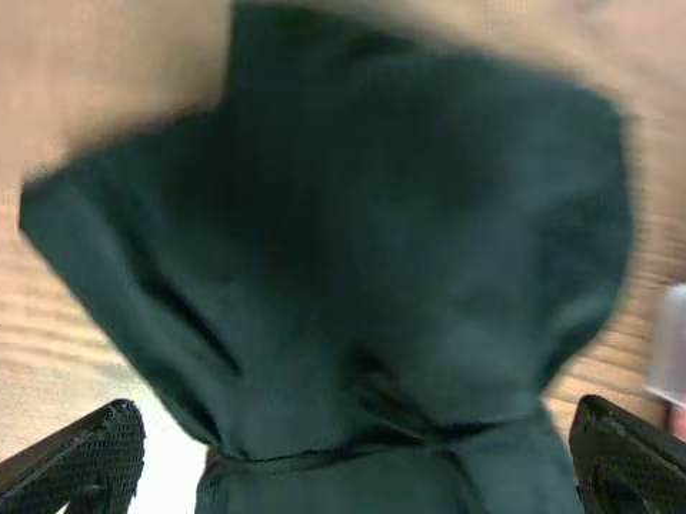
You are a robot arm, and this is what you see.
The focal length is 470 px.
How far from the tips of my gripper is the green cloth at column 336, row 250?
Answer:
approximately 11.3 cm
